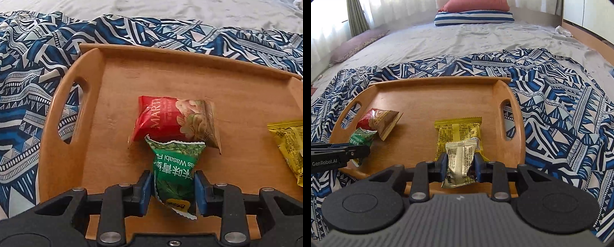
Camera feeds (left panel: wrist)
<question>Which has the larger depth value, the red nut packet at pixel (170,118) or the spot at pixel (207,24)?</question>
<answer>spot at pixel (207,24)</answer>
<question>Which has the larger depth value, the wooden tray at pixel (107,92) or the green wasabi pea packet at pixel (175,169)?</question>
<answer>wooden tray</answer>
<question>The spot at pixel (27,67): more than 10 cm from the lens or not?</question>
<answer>yes</answer>
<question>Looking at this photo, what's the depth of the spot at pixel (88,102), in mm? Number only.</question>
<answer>221</answer>
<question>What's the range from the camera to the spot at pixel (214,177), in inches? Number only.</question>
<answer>7.5</answer>
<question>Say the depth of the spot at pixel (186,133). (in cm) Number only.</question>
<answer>17.9</answer>
